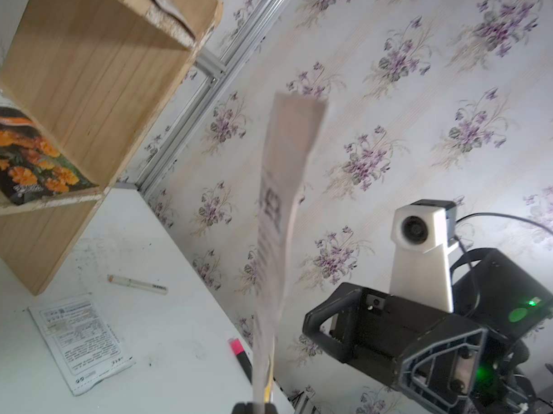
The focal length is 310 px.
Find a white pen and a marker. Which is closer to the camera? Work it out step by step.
White pen: pixel (114, 279), depth ≈ 60.6 cm
Marker: pixel (235, 343), depth ≈ 73.7 cm
Comparison: 60.6 < 73.7
Answer: white pen
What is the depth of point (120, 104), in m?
0.363
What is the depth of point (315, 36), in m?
0.746
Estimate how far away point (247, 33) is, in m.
0.770
